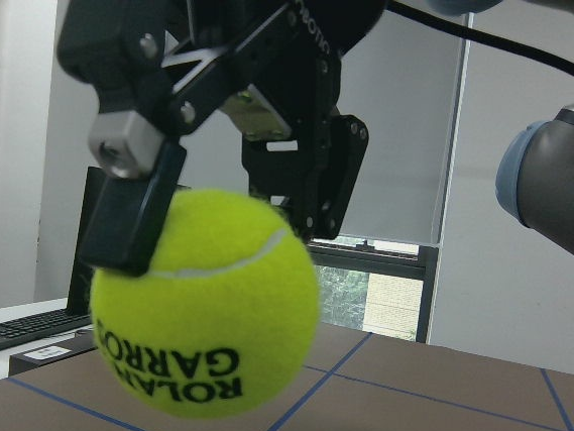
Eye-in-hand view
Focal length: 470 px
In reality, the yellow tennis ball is 6 centimeters wide.
